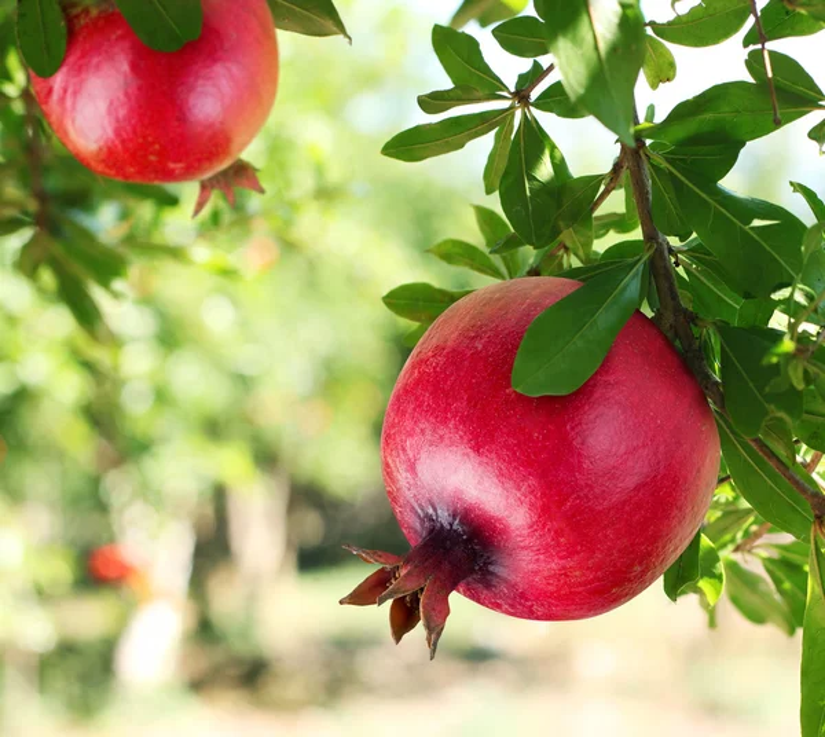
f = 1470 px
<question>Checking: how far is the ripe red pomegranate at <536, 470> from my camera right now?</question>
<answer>36.0 cm</answer>
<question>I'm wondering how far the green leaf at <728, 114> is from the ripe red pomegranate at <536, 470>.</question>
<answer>11.2 cm</answer>
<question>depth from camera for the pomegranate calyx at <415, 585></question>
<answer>37.3 cm</answer>
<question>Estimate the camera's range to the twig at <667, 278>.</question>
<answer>40.0 cm</answer>
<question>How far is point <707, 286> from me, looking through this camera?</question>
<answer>42.6 cm</answer>
